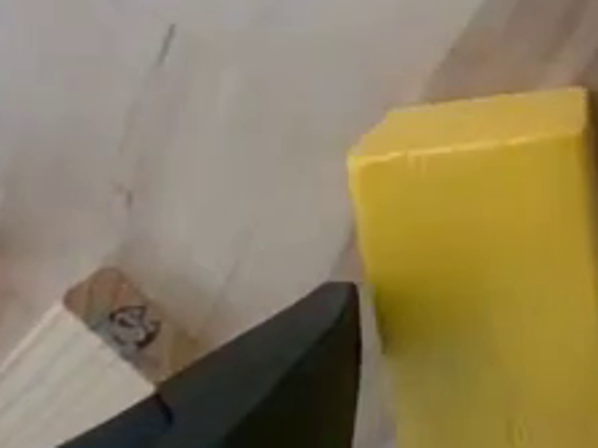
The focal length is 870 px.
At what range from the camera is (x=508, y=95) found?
0.125m

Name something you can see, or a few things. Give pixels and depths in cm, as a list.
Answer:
- yellow block (497, 328): 10.8 cm

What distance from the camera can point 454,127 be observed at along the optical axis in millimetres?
109

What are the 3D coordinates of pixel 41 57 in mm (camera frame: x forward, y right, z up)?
(149, -40, 27)

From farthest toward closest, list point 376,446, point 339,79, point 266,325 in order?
point 376,446 → point 339,79 → point 266,325

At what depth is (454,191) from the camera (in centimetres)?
10.3

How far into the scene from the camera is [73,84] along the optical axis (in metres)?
0.149

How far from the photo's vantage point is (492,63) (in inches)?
4.90

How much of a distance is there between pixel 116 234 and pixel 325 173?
0.040 metres

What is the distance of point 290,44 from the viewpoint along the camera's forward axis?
0.134 m

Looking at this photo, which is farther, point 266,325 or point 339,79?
point 339,79

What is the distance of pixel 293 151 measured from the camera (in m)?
0.140

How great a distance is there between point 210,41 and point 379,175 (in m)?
0.045

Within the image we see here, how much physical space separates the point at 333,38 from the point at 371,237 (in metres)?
0.037

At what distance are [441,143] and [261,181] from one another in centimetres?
4.8

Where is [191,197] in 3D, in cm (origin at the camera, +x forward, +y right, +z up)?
(15.0, -1.7, 0.5)

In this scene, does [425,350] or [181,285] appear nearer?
[425,350]

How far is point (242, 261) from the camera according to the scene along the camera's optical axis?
0.151m
